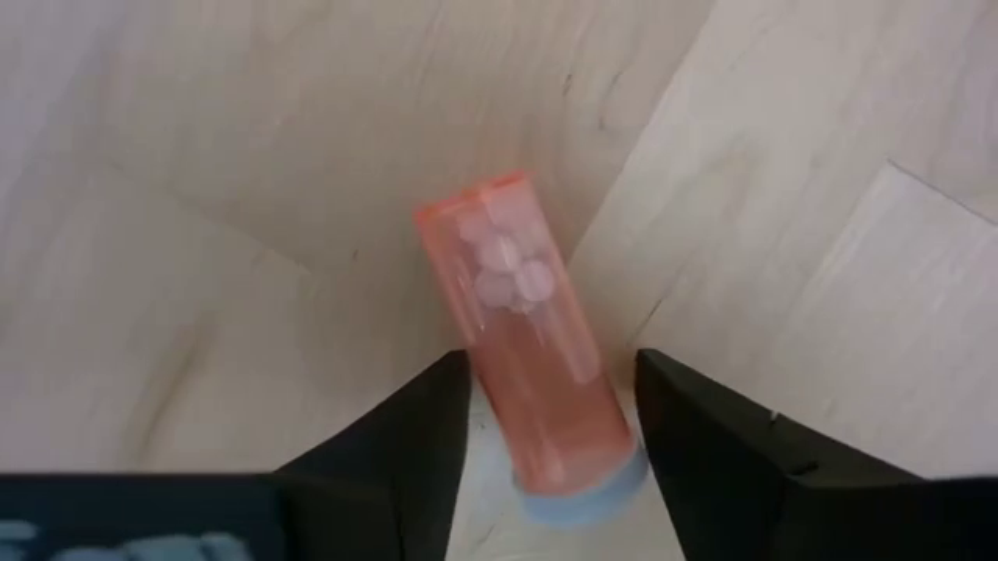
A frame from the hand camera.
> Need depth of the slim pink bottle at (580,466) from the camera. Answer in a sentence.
The slim pink bottle at (580,466) sits 8.8 cm from the camera.
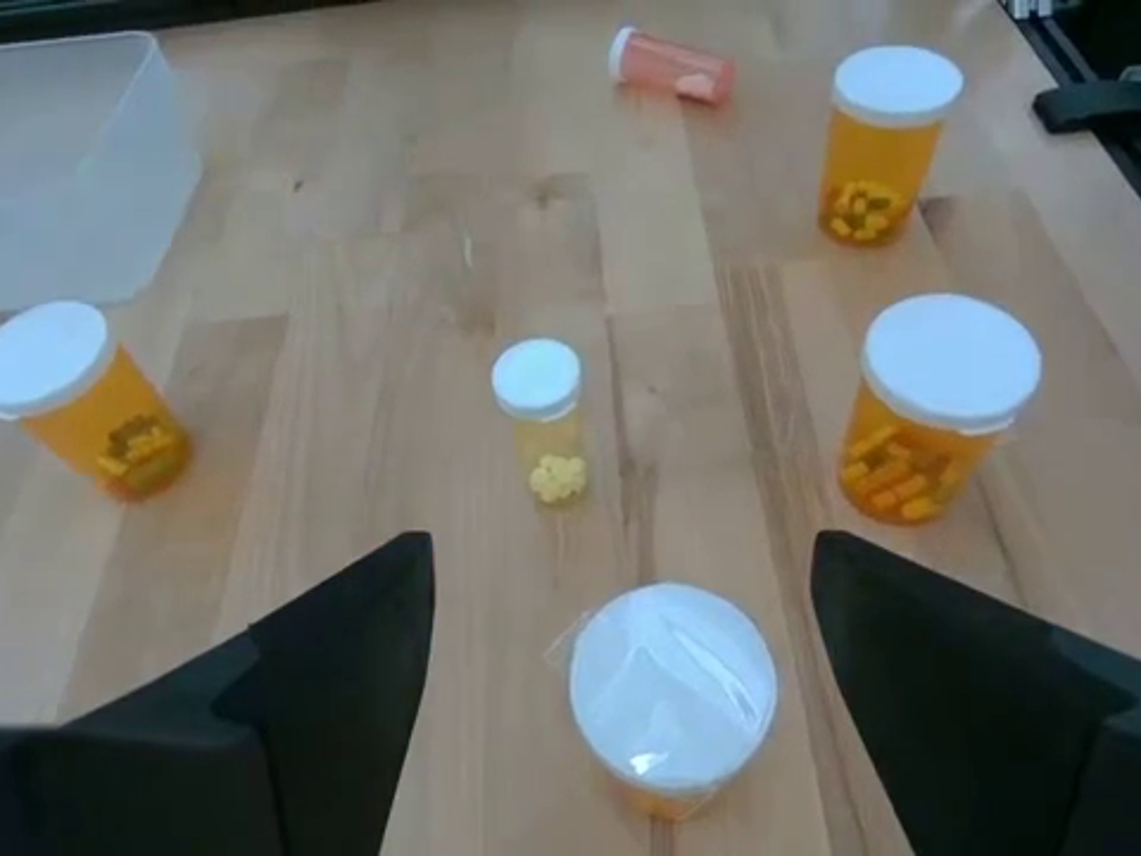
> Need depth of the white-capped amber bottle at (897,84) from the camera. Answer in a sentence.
The white-capped amber bottle at (897,84) sits 28.2 cm from the camera.
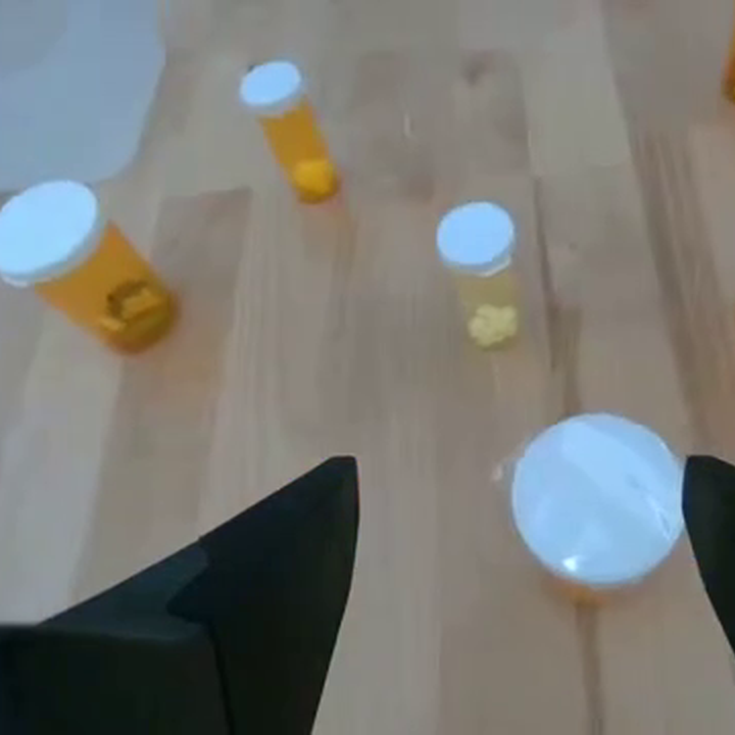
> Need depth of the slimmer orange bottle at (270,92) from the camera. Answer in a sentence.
The slimmer orange bottle at (270,92) sits 27.0 cm from the camera.
